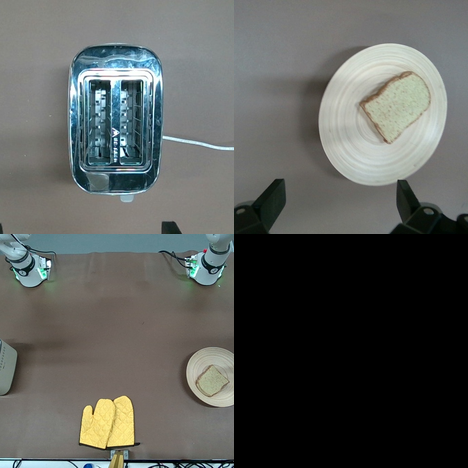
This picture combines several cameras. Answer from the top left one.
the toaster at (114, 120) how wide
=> 15 centimetres
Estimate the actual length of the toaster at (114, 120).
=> 25 centimetres
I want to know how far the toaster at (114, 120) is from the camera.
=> 44 centimetres
